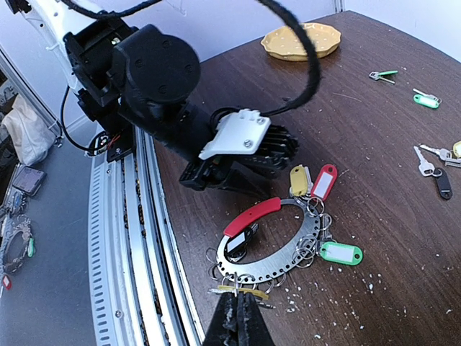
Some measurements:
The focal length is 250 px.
Quick one: is the yellow tag @ column 298, row 176 under 10 millimetres wide? Answer yes or no.
Answer:
No.
Distance of the silver key @ column 426, row 167 relative to the red tag @ column 327, row 176 in mm?
Answer:
149 millimetres.
From this vantage point, how far off is the black tag @ column 444, row 187 in mm?
Answer:
236 millimetres.
